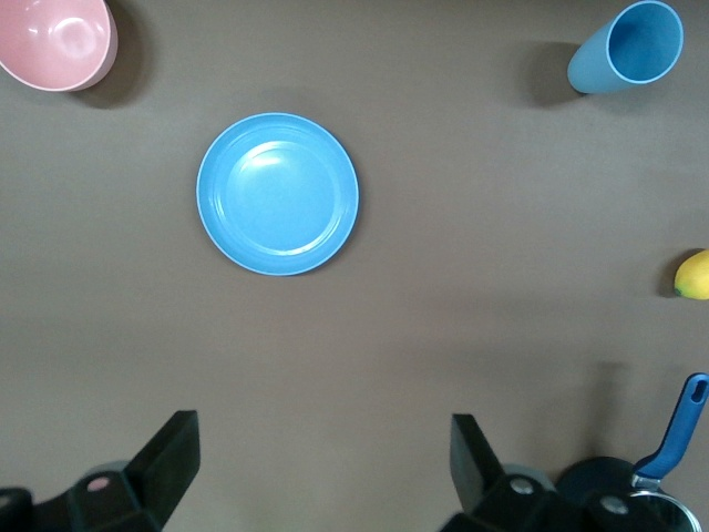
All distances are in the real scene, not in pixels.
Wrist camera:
### Next, the distance between the spot at pixel (x=79, y=188) and the spot at pixel (x=604, y=133).
roughly 67.6 centimeters

### Please tell me the depth of the spot at pixel (x=287, y=347) as seen from the camera.
roughly 58.5 centimeters

### how far is it the spot at pixel (x=27, y=307) to the spot at pixel (x=499, y=347)
roughly 64.2 centimeters

### How far is the spot at pixel (x=499, y=347) from where the picture was taken?
roughly 59.2 centimeters

### Next, the distance between the spot at pixel (x=221, y=491) and the spot at pixel (x=287, y=347).
roughly 24.6 centimeters

### What is the depth value of the spot at pixel (x=556, y=156)?
roughly 54.8 centimeters

